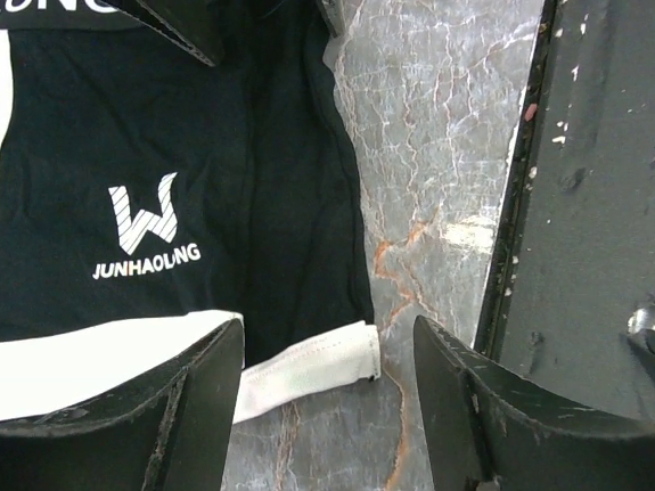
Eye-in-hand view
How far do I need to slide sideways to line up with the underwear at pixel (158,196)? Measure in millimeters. left: 70 mm
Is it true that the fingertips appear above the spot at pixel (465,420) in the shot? yes
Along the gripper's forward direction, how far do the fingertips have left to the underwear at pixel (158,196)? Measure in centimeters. 6.0 cm
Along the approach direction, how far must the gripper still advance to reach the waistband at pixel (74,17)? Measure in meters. 0.137 m
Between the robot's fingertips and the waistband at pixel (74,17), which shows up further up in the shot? the waistband at pixel (74,17)
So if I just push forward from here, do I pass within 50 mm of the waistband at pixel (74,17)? no
